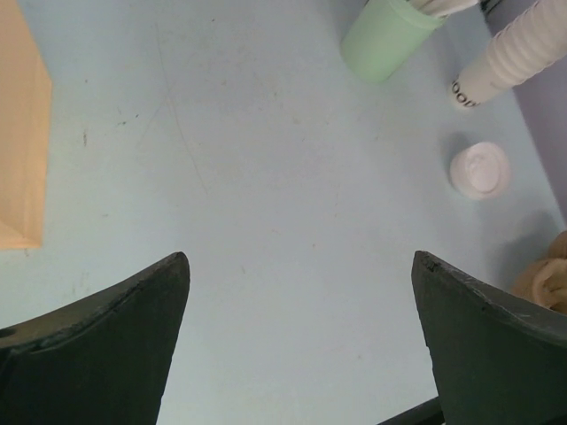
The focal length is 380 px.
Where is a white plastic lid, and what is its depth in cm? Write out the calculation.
Position in the image: (480, 167)
Opposite edges: (468, 148), (493, 197)
Size in pixels = sqrt((493 - 468)**2 + (197 - 148)**2) = 55 px
Real size ~ 9.2 cm
Depth = focal length * real size / size in pixels = 380 * 9.2 / 55 = 63.6 cm
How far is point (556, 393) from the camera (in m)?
0.06
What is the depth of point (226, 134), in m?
0.53
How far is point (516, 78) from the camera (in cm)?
59.7
